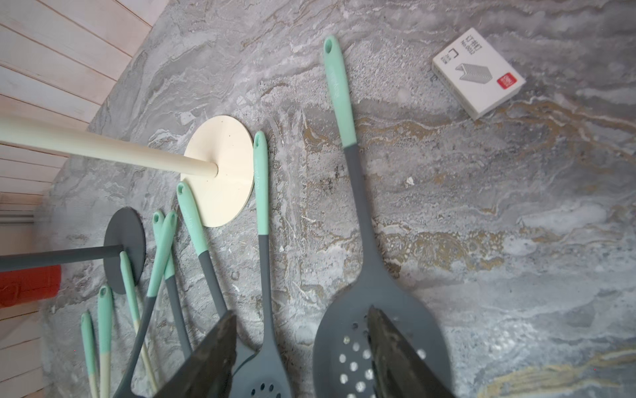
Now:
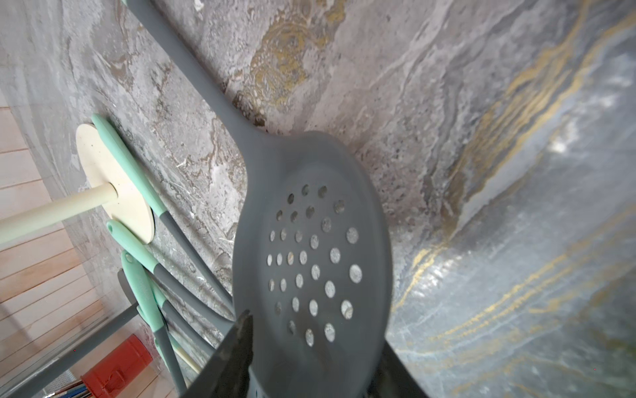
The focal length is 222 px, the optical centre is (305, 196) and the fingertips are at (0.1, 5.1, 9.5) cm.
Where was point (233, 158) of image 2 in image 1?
[359, 255]
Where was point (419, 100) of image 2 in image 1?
[503, 334]
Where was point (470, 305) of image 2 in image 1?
out of view
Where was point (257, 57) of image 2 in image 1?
[426, 235]
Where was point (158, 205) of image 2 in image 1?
[265, 226]
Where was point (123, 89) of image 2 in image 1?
[303, 145]
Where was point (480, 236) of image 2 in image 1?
out of view
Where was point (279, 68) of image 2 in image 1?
[436, 251]
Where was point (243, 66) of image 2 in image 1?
[413, 229]
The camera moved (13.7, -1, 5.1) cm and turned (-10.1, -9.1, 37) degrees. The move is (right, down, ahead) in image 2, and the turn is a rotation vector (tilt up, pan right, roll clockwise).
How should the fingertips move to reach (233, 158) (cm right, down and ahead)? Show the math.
In image 1: (359, 255)
Lens distortion: small
Corrected for the turn = (359, 255) rotated by (10.1, 9.1, -37) degrees = (409, 162)
Shift in x = 409 − 233 = 176 px
Pixels from centre = 409 − 305 = 104 px
Depth = (focal length × move right − pixels from centre × move ahead) ÷ shift = (222 × 13.7 − 104 × 5.1) ÷ 176 = (3041.4 − 530.4) ÷ 176 = 2511 ÷ 176 = 14.3 cm
Right of the camera ≈ -4.6 cm
Down from the camera ≈ -2.3 cm
Offset = (right, down, depth) − fingertips = (-4.6, -2.3, 14.3) − (0.1, 5.1, 9.5) = (-4.7, -7.4, 4.8) cm
Between the fingers? no
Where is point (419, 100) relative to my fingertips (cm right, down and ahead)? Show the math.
In image 1: (503, 334)
Lens distortion: small
Corrected for the turn = (503, 334) rotated by (10.1, 9.1, -37) degrees = (606, 133)
Shift in x = 606 − 419 = 187 px
Pixels from centre = 606 − 305 = 301 px
Depth = (focal length × move right − pixels from centre × move ahead) ÷ shift = (222 × 13.7 − 301 × 5.1) ÷ 187 = (3041.4 − 1535.1) ÷ 187 = 1506.3 ÷ 187 = 8.1 cm
Right of the camera ≈ 4.1 cm
Down from the camera ≈ -3.2 cm
Offset = (right, down, depth) − fingertips = (4.1, -3.2, 8.1) − (0.1, 5.1, 9.5) = (4.0, -8.3, -1.4) cm
Between the fingers? no
